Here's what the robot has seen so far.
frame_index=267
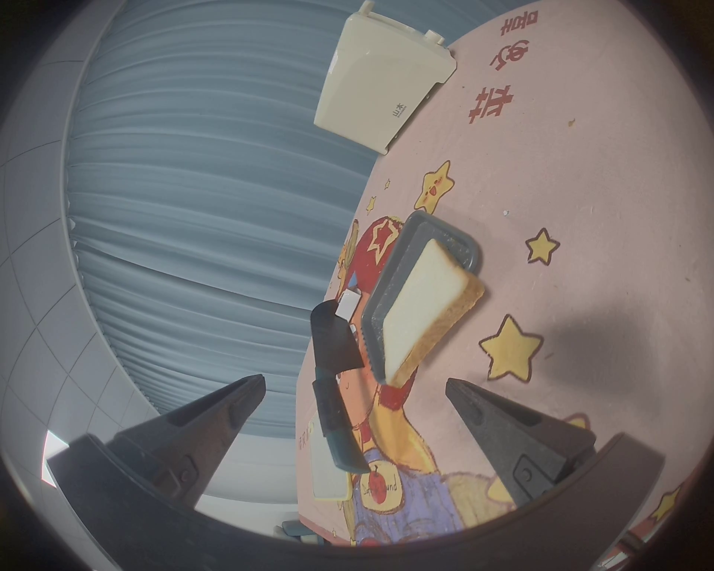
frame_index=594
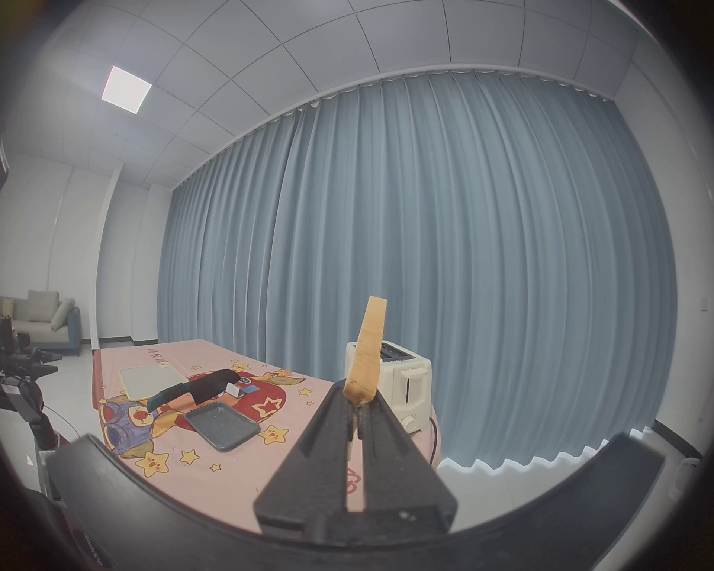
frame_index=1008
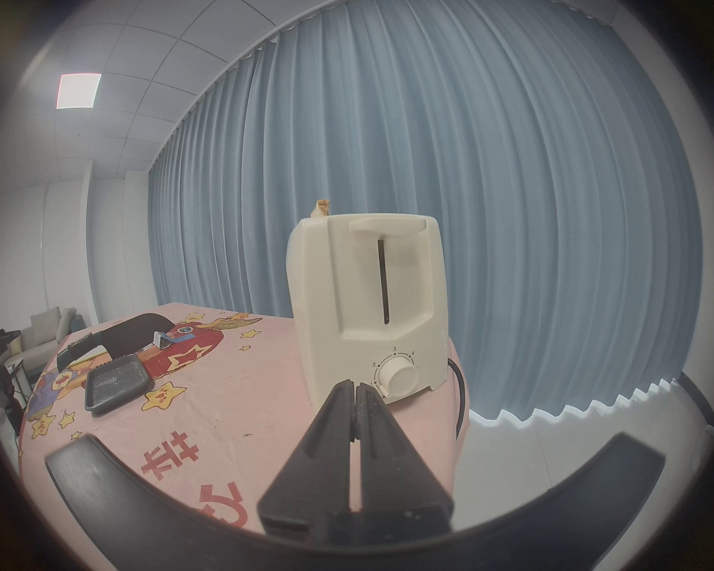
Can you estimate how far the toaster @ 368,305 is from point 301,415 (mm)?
117
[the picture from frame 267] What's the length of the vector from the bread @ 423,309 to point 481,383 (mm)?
58
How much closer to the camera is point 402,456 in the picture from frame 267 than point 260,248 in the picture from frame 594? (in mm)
1267
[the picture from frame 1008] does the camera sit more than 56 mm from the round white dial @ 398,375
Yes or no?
yes
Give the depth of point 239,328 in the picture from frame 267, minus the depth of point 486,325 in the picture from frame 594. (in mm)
357
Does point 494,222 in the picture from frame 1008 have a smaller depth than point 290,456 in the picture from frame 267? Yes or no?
yes
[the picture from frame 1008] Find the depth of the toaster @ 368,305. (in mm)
131
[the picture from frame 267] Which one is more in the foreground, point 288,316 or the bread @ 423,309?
bread @ 423,309
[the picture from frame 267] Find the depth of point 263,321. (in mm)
1191
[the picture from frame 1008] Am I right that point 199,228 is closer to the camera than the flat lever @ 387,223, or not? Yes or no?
no
